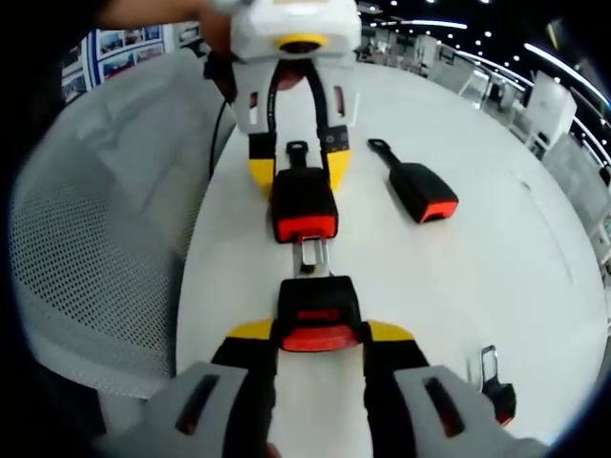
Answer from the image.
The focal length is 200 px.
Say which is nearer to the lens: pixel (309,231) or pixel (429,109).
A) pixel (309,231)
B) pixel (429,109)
A
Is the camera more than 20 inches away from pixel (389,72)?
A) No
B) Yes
B
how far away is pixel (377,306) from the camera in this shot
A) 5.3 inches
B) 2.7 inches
A
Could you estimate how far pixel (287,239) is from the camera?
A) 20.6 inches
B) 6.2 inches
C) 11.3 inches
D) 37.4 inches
B
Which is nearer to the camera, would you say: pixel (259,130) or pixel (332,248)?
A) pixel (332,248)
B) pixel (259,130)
B
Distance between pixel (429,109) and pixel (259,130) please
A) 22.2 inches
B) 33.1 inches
A
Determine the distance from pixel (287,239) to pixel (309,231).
0.7 inches
